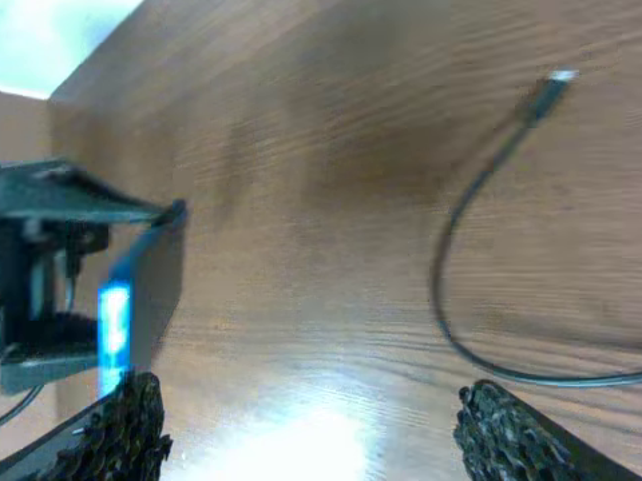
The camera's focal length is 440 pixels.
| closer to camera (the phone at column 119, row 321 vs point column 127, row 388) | Point column 127, row 388. |
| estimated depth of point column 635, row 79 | 8 inches. |
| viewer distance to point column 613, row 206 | 8 inches. |
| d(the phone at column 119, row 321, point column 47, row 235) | 5 inches. |
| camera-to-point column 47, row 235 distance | 10 inches. |
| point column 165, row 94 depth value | 20 inches. |
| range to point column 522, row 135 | 9 inches. |
